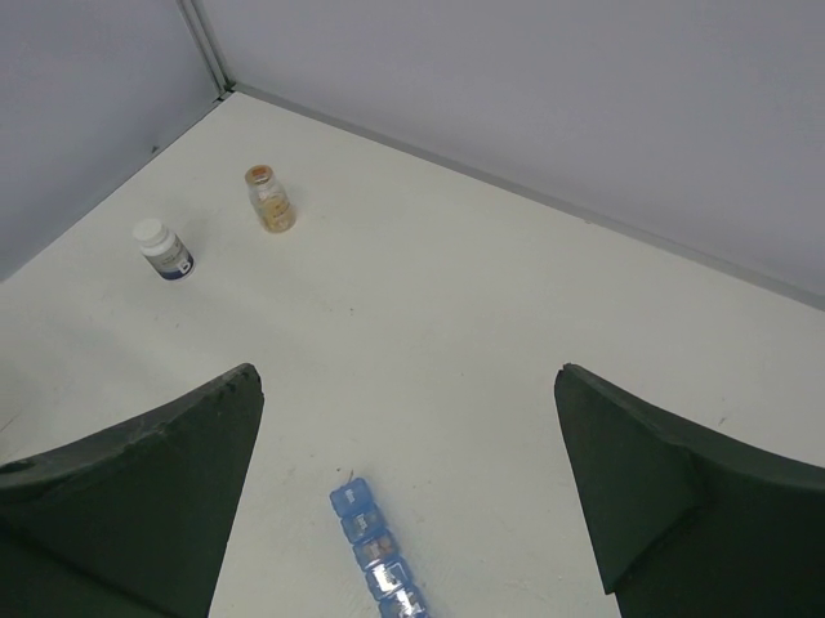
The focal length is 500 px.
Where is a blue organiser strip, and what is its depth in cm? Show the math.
Position in the image: (377, 552)
Edges: (357, 563), (397, 545)
Size in the image = sqrt((397 - 357)^2 + (563 - 545)^2) = 44 px
Actual size: about 4.3 cm
Distance from the camera = focal length * actual size / size in the image = 500 * 4.3 / 44 = 48.9 cm
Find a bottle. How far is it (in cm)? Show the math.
Position in the image: (164, 251)
Edges: (142, 222), (184, 277)
Size in the image = sqrt((184 - 142)^2 + (277 - 222)^2) = 69 px
Actual size: about 9.2 cm
Distance from the camera = focal length * actual size / size in the image = 500 * 9.2 / 69 = 66.7 cm
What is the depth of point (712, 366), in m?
0.58
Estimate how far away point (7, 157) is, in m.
0.75
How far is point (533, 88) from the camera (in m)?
0.63
